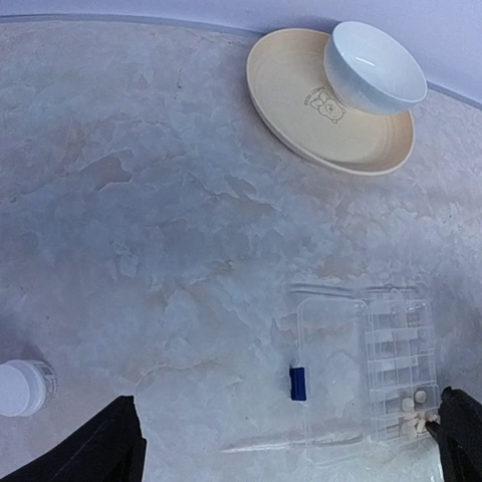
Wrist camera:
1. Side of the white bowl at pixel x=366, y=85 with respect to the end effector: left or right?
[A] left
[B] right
[B] right
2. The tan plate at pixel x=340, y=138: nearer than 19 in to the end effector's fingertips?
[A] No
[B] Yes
[B] Yes
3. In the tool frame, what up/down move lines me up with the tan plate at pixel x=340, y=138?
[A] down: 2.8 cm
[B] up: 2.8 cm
[B] up: 2.8 cm
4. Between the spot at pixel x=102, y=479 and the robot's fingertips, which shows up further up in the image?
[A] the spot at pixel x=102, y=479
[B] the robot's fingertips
[B] the robot's fingertips
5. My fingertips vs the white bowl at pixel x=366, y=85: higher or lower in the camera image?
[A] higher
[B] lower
[B] lower
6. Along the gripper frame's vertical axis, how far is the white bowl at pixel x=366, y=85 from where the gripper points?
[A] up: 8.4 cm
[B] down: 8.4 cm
[A] up: 8.4 cm
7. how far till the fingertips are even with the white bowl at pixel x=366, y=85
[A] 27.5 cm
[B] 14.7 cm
[A] 27.5 cm
